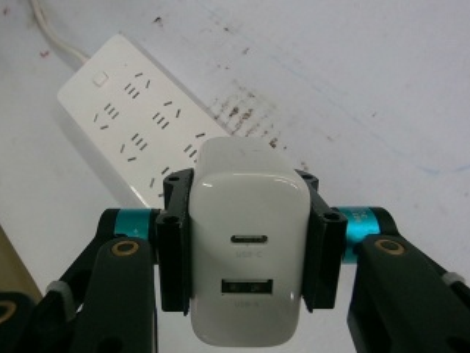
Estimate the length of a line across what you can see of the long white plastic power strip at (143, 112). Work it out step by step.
Real size ≈ 8.6 cm
Edge pixels: (103, 156), (172, 83)
Apparent size = √((172 - 103)² + (156 - 83)²) = 100 px
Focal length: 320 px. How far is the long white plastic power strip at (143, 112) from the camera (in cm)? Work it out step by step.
Depth = focal length · real size / apparent size = 320 · 8.6 / 100 = 27.5 cm
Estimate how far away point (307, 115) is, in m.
0.265
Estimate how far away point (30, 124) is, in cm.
33.6
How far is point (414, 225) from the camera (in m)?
0.227
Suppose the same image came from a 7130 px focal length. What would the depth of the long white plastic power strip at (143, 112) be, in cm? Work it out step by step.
Depth = focal length · real size / apparent size = 7130 · 8.6 / 100 = 613.2 cm
